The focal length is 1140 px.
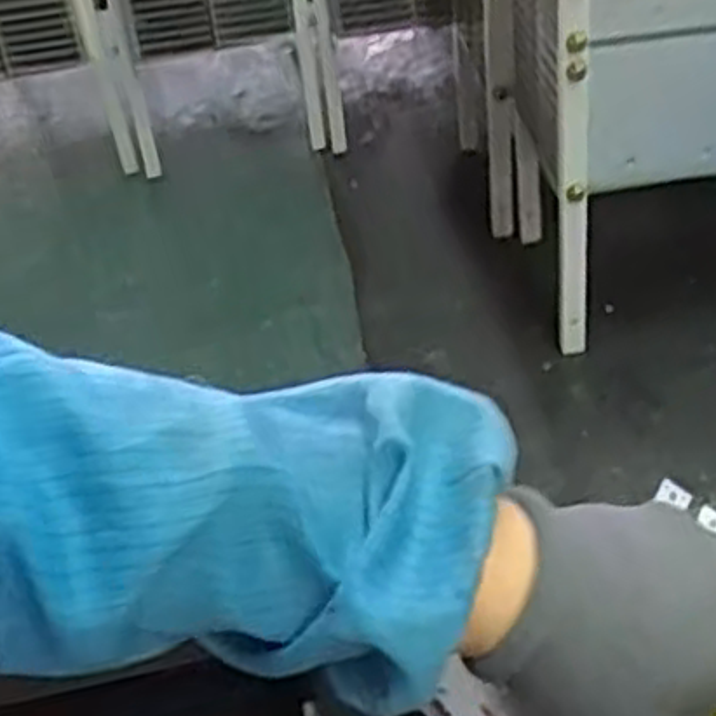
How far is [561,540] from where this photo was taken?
372mm

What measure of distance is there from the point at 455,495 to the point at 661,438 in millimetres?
269

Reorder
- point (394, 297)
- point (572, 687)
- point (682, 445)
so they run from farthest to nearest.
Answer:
point (394, 297)
point (682, 445)
point (572, 687)

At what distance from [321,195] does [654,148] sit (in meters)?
0.310

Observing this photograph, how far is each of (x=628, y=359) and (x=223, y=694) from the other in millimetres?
545

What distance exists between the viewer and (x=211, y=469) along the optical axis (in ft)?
1.075

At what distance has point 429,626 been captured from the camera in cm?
32.0

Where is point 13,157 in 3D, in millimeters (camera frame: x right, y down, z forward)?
(-281, -164, 948)

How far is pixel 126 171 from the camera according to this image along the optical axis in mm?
887

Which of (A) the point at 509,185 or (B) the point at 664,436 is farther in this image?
(A) the point at 509,185

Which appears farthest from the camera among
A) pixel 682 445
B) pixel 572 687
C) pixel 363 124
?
pixel 363 124

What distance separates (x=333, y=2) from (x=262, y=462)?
58.6 cm

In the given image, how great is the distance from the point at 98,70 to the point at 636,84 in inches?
20.12

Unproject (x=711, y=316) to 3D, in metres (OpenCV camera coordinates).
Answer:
(0.204, -0.024, 0.648)

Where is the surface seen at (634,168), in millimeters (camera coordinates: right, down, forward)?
(143, -98, 580)

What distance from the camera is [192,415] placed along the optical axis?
0.341 m

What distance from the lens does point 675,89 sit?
1.819 feet

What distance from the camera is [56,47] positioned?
2.663 feet

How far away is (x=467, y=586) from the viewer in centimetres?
32.5

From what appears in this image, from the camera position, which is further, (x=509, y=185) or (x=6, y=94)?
(x=6, y=94)

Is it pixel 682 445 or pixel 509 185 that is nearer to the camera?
pixel 682 445

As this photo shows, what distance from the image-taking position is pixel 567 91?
54.4 cm

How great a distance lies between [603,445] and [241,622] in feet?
0.935
